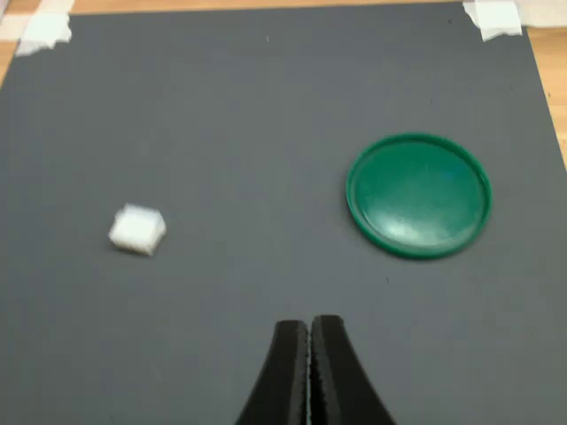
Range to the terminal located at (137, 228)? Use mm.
318 millimetres.
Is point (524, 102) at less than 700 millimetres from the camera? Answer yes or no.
Yes.
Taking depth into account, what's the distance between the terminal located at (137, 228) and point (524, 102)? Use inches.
10.3 inches.
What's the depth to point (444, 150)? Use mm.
338 millimetres.
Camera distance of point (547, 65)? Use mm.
373 millimetres.
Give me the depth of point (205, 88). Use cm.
38.8 centimetres.
